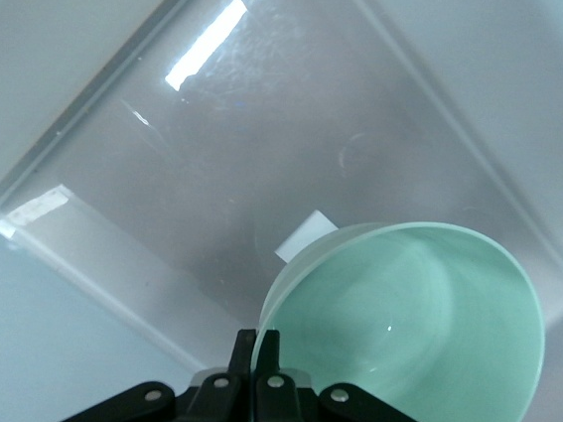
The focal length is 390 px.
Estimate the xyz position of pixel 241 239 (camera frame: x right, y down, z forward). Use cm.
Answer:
(-2.3, 1.7, 22.3)

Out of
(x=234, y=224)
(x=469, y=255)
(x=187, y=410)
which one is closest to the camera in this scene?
(x=187, y=410)

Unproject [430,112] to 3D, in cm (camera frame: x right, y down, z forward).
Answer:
(8.1, -5.4, 20.9)

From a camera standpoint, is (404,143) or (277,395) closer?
(277,395)

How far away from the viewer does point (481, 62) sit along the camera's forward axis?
0.202 meters

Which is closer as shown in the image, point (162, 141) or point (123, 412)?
point (123, 412)

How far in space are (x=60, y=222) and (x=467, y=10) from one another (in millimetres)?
244

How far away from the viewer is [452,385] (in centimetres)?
18.1

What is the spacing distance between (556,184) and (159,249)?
0.238 m

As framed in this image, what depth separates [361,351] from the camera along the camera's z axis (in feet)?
0.640

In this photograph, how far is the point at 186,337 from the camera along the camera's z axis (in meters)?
0.240

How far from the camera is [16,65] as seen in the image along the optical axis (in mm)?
187

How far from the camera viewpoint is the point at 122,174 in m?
0.206

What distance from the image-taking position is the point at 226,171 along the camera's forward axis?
21.0cm

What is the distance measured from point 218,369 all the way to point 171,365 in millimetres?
118

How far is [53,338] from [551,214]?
0.978 feet

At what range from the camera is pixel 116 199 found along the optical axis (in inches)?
8.28

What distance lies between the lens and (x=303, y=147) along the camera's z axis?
0.209 m

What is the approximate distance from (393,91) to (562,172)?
116 mm

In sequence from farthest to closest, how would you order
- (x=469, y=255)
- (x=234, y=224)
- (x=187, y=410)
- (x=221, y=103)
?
(x=234, y=224), (x=221, y=103), (x=469, y=255), (x=187, y=410)

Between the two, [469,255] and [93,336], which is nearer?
[469,255]

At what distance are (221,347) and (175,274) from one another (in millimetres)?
57

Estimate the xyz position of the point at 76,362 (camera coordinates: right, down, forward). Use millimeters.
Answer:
(-113, 84, 212)
